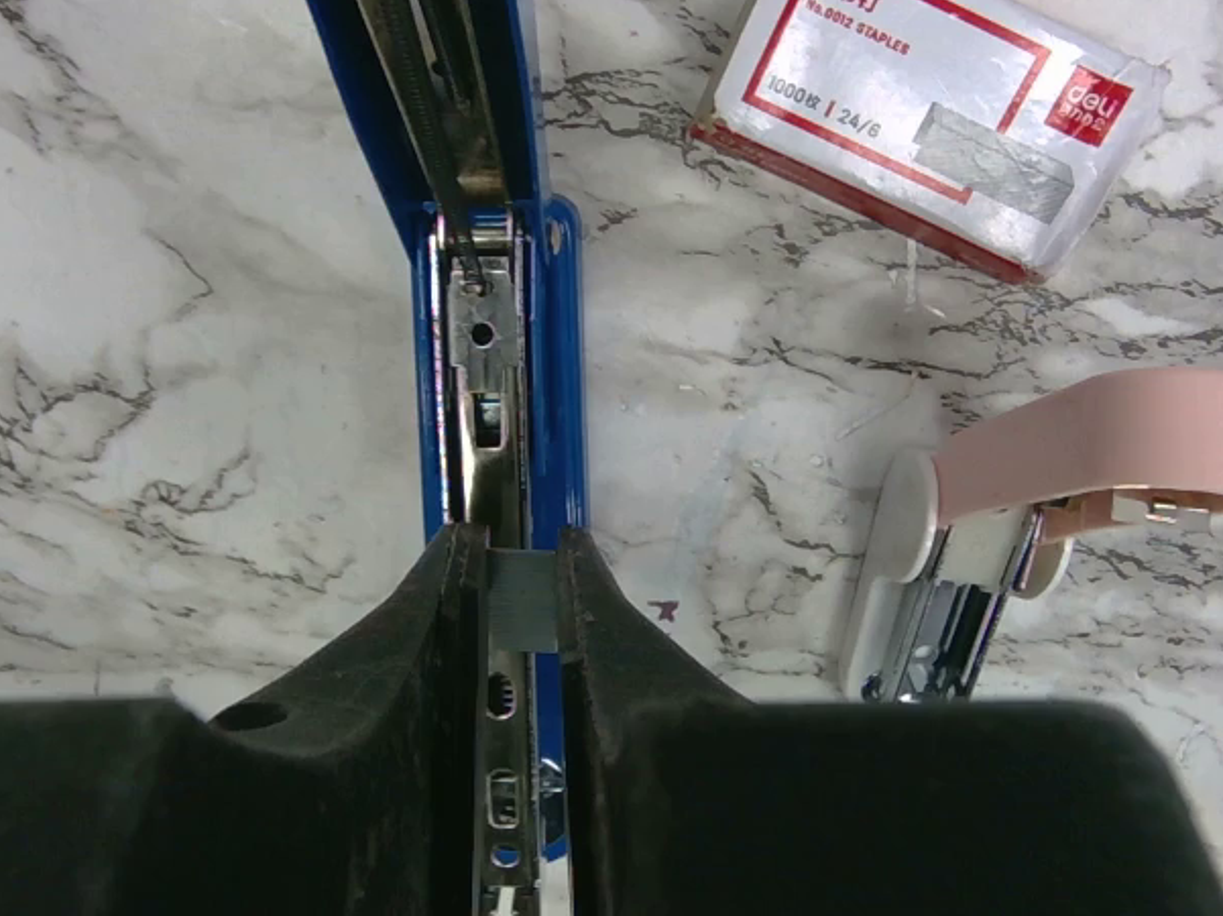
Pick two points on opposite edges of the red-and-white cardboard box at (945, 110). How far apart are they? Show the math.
Real size ≈ 6.7 cm
Edge pixels: (743, 16), (1108, 186)
Size in pixels = sqrt((1108 - 743)^2 + (186 - 16)^2) = 403 px
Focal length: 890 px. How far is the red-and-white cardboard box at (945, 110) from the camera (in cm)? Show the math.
Depth = focal length * real size / size in pixels = 890 * 6.7 / 403 = 14.8 cm
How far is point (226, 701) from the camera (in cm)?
20.9
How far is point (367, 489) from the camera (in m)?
0.190
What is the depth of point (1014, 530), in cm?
16.1
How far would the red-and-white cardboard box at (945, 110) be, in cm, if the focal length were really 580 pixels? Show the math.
Depth = focal length * real size / size in pixels = 580 * 6.7 / 403 = 9.6 cm
